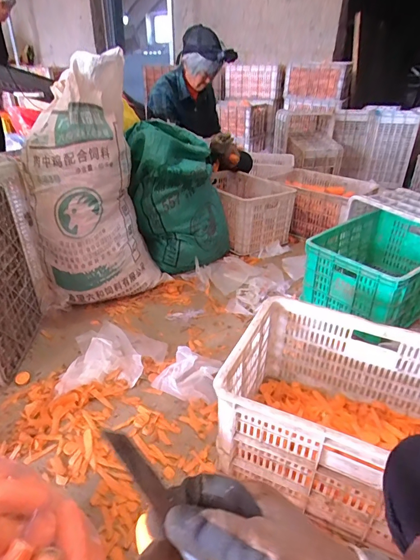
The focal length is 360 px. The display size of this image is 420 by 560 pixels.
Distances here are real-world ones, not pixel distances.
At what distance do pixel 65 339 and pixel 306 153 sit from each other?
6.845ft

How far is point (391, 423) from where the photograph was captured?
0.835 metres

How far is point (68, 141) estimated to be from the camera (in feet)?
3.534

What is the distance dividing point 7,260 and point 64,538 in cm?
74.5

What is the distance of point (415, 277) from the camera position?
1.057 metres

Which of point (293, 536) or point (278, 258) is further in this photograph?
point (278, 258)

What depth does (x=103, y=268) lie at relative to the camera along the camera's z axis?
123.2 centimetres

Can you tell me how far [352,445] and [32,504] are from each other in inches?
19.42

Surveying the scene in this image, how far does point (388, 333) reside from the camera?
0.797m

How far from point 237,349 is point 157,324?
568 mm

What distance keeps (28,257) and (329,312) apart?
1107 millimetres

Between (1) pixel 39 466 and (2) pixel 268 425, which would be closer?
(2) pixel 268 425

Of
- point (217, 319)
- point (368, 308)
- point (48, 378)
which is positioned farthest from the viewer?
point (217, 319)

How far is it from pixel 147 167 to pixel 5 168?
46.5cm

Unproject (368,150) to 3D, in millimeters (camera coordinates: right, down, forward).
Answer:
(1135, -926, 2548)

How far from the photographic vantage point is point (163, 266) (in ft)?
4.921

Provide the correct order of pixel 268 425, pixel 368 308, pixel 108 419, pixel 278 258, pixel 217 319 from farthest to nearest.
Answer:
pixel 278 258
pixel 217 319
pixel 368 308
pixel 108 419
pixel 268 425

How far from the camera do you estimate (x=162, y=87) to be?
63.12 inches

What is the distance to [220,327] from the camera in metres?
1.227

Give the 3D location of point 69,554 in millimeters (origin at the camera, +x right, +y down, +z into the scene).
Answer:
(-211, 412, 534)

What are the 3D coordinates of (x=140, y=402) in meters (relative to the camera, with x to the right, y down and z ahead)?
(-0.184, 0.323, 0.938)

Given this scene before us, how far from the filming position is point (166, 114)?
1702mm
